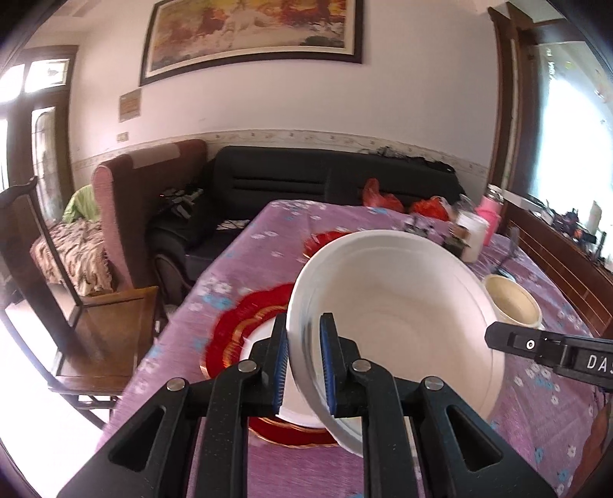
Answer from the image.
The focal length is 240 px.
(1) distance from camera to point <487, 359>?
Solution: 0.116 m.
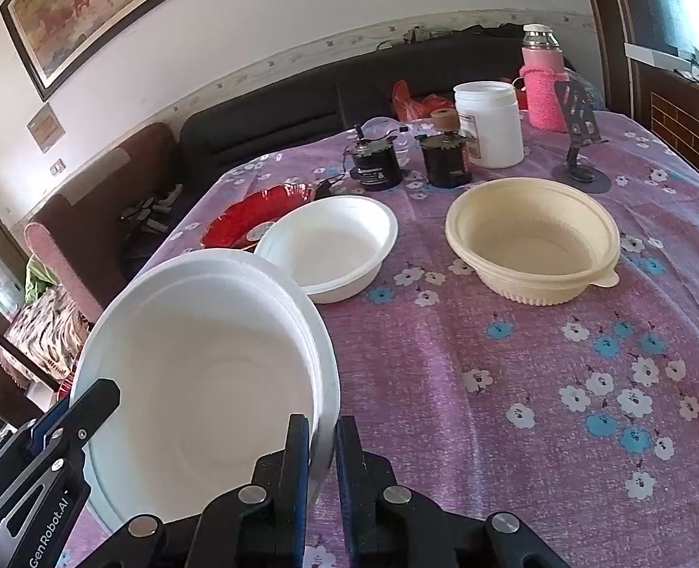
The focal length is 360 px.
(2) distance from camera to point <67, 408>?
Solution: 0.136 m.
